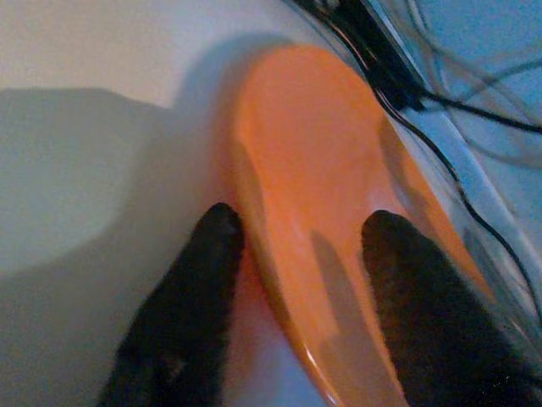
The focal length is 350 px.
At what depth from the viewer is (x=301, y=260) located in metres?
0.125

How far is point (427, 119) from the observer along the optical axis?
38.8 centimetres

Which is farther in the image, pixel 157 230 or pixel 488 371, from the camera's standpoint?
pixel 157 230

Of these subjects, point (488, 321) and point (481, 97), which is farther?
point (481, 97)

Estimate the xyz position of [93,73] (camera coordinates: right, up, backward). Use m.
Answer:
(-0.053, 0.039, -0.098)

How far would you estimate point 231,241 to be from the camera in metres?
0.084

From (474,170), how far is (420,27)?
174mm

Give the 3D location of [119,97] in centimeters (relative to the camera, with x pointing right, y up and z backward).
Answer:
(-4.6, 3.3, -10.1)

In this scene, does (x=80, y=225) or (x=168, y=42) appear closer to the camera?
(x=80, y=225)

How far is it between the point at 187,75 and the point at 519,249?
18.04 inches

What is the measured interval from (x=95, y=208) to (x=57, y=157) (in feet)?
0.050

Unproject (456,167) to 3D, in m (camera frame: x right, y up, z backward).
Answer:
(0.213, 0.049, -0.403)

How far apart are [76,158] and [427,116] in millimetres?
386

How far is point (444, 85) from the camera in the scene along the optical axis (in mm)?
373

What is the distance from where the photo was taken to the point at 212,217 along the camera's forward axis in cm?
8.8

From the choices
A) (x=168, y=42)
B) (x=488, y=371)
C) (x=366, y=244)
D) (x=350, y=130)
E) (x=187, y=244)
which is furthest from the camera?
(x=350, y=130)

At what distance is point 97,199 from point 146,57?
0.059m

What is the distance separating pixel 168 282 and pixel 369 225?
58mm

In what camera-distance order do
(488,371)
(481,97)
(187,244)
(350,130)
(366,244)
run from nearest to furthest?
(488,371) → (187,244) → (366,244) → (350,130) → (481,97)

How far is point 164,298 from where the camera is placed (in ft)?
0.213

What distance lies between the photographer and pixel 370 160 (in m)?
0.221

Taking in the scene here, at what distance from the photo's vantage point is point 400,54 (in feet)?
1.145

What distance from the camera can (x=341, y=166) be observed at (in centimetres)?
19.3
